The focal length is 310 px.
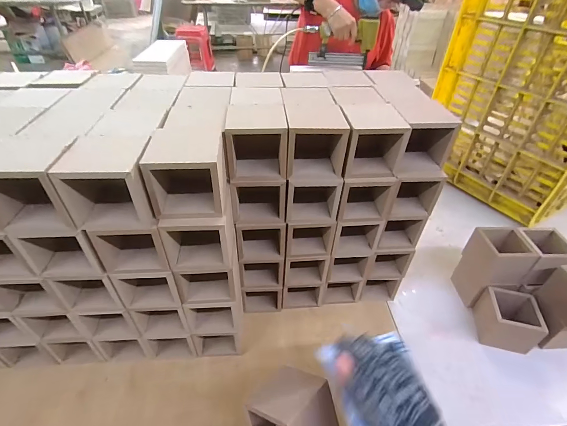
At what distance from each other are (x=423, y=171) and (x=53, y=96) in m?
0.432

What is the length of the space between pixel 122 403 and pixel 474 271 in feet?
1.717

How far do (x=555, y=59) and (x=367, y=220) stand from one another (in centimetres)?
45.0

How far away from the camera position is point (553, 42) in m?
0.510

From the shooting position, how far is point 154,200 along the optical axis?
0.274 m

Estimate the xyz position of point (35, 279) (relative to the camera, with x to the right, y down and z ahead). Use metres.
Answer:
(-0.242, 0.065, 0.306)

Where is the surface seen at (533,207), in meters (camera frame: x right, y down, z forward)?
(0.500, -0.011, 0.618)

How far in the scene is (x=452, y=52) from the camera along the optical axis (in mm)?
644

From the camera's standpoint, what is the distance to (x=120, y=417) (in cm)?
37.6

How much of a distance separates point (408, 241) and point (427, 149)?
13.0 cm

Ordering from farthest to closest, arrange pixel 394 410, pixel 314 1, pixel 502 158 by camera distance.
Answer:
pixel 314 1 > pixel 502 158 > pixel 394 410

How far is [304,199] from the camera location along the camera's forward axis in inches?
15.38

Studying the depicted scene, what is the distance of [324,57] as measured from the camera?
1.083 meters

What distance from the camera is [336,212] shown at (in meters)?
0.374

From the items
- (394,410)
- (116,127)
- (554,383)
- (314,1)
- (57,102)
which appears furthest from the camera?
(314,1)

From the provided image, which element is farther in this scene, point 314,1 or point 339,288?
point 314,1

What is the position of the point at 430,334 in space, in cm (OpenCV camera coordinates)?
(22.3, 18.3, 47.1)

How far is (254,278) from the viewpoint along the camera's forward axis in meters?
0.465

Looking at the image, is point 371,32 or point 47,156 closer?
point 47,156

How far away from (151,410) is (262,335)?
16.2 centimetres

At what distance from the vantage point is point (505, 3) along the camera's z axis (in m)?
0.548

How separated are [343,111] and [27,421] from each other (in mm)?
518

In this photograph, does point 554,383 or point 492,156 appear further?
point 492,156
